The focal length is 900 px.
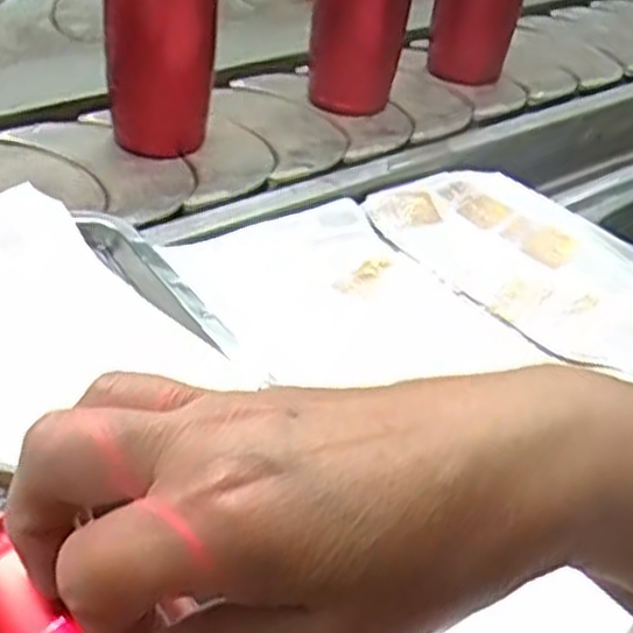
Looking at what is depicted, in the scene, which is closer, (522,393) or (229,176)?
(522,393)

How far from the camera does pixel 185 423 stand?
21.4cm

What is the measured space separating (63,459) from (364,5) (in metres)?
0.657

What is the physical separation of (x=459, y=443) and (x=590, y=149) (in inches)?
29.36

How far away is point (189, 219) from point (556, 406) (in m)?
0.458

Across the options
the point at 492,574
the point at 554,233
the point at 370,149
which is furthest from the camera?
the point at 370,149

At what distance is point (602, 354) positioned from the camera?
567 millimetres

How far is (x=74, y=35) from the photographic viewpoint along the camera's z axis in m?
0.945

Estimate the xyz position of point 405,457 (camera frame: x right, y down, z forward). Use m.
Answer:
(0.019, 0.031, 0.198)

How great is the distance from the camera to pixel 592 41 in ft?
3.906

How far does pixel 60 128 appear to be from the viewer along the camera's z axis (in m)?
0.753

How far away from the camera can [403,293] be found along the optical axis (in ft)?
2.148

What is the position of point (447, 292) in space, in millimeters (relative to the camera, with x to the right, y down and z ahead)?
(93, -17, 645)

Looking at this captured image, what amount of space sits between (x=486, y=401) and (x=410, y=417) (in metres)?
0.019

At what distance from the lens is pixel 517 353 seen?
1.992 feet

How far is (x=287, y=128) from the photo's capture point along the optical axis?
0.804 metres

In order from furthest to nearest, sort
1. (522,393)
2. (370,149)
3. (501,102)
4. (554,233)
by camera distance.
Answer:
(501,102), (370,149), (554,233), (522,393)

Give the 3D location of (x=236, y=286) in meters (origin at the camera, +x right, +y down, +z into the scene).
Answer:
(-0.055, -0.021, 0.618)

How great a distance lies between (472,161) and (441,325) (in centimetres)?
21.2

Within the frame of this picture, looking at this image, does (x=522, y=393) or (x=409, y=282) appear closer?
(x=522, y=393)

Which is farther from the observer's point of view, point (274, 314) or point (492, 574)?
point (274, 314)

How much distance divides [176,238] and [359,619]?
0.448 metres

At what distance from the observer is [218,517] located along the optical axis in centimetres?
19.1
